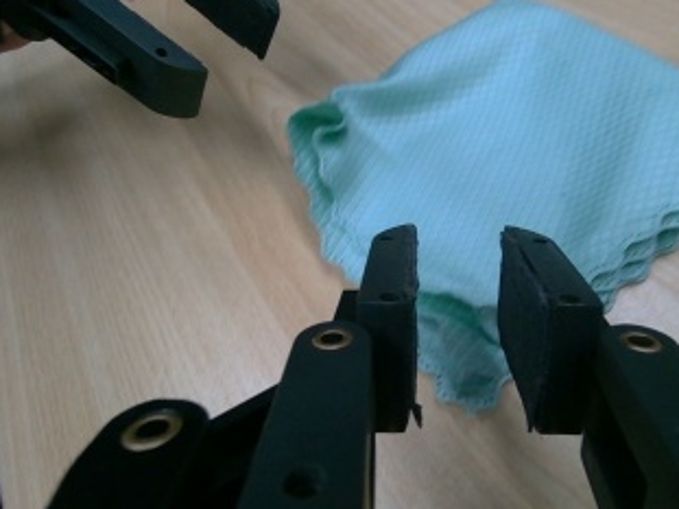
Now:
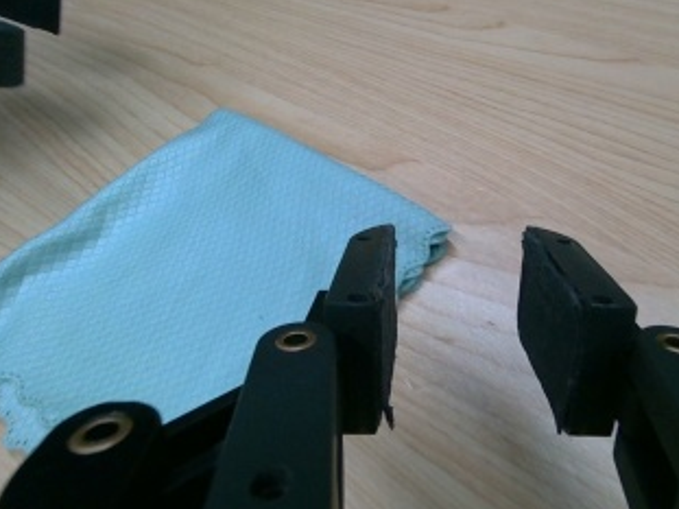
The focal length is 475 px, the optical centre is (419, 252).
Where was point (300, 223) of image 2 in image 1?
[602, 114]
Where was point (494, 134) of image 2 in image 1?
out of view
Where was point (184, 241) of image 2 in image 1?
[478, 115]
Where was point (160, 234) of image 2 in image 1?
[453, 106]
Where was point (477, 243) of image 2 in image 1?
out of view
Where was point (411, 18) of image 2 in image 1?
out of view
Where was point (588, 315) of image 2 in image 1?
on the gripper
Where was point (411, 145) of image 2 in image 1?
out of view
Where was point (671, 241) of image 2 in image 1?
out of view
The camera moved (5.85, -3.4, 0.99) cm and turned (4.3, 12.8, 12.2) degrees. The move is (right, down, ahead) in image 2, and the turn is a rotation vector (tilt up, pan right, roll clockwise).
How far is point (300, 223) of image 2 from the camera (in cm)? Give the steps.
Match in image 1: (602, 114)
Lens distortion: small
Corrected for the turn = (602, 114) rotated by (-4.3, -12.8, -12.2) degrees = (460, 136)
Shift in x = 460 - 300 = 160 px
Pixels from centre = 460 - 419 = 41 px
Depth = (focal length × move right - pixels from centre × move ahead) / shift = (475 × 5.85 - 41 × 0.99) / 160 = (2778.75 - 40.59) / 160 = 2738.16 / 160 = 17.1 cm
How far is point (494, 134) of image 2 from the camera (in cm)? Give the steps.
Match in image 1: out of view, so can't triangulate
Depth ≈ 18.6 cm
